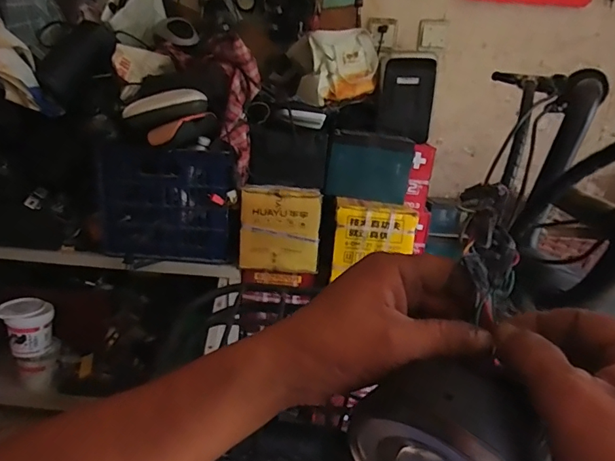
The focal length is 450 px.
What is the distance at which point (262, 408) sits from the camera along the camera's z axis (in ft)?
0.915

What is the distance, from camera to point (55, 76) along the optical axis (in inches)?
41.63

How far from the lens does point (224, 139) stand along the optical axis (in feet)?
3.463

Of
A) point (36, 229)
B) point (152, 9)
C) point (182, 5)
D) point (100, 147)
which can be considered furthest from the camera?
point (182, 5)

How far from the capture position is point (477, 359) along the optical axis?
279mm

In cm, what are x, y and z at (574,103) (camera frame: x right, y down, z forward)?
(24.9, -11.9, 43.8)

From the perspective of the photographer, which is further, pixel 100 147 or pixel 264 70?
pixel 264 70

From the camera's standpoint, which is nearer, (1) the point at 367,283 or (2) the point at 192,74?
(1) the point at 367,283

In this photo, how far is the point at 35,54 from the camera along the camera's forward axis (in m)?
1.076

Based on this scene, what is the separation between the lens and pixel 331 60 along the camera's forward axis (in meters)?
1.234

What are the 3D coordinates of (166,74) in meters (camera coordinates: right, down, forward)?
(-0.360, -0.397, 1.133)

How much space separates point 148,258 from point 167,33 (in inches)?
25.45

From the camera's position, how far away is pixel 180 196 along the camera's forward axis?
3.541 ft

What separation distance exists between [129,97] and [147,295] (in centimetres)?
58.0

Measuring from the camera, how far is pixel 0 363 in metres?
1.355

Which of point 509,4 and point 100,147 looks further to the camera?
point 509,4

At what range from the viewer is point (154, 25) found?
4.232 ft

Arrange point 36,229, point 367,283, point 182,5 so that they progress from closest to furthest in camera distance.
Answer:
point 367,283
point 36,229
point 182,5

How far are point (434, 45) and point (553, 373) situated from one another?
139.5 centimetres

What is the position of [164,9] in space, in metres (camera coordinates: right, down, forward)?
(-0.444, -0.687, 1.384)

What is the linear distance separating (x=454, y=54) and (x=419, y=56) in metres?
0.237

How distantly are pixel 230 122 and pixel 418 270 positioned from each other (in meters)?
0.875

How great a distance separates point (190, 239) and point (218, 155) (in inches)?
8.93
